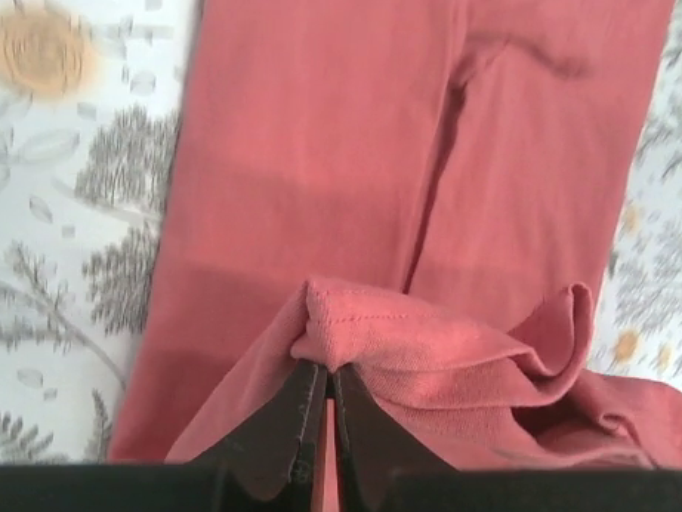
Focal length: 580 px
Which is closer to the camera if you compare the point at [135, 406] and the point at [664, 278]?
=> The point at [135, 406].
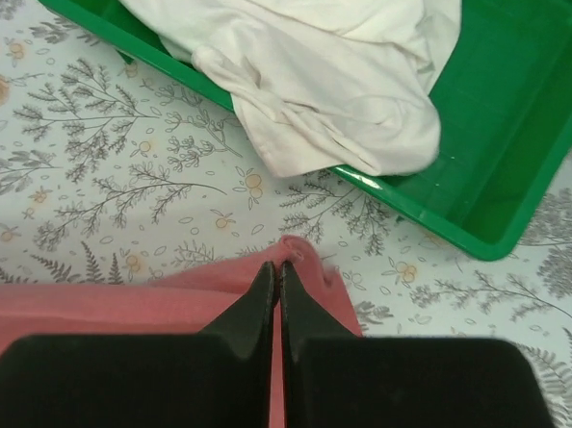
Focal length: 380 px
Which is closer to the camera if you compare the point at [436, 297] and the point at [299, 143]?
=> The point at [299, 143].
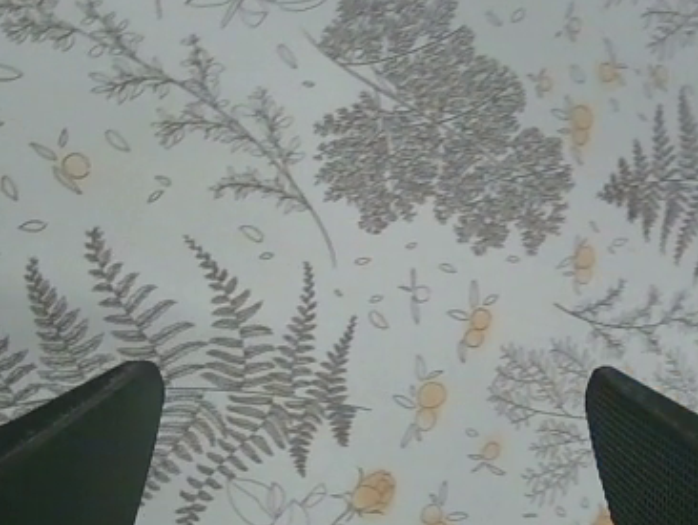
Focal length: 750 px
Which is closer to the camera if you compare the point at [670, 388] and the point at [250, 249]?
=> The point at [250, 249].
